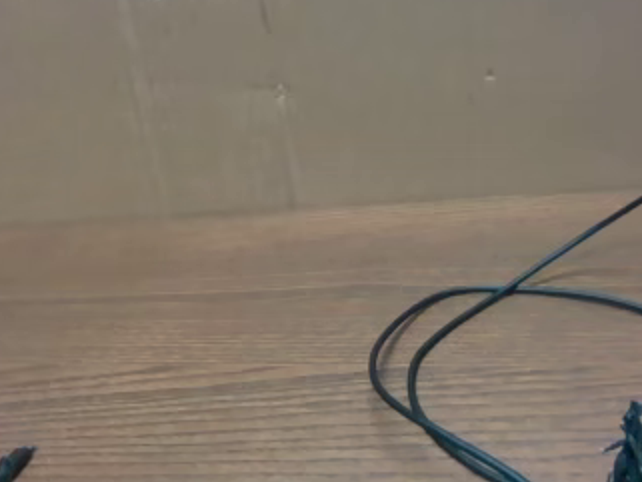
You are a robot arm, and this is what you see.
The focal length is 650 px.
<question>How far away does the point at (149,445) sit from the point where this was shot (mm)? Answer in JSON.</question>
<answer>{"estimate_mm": 378}</answer>
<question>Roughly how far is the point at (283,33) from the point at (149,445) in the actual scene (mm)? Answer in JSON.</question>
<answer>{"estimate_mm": 380}</answer>
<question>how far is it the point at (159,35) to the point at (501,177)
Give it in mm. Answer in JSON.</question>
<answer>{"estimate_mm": 350}</answer>
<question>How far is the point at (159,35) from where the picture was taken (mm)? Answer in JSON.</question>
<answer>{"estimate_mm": 610}</answer>
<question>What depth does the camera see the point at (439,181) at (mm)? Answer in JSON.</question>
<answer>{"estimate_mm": 623}</answer>
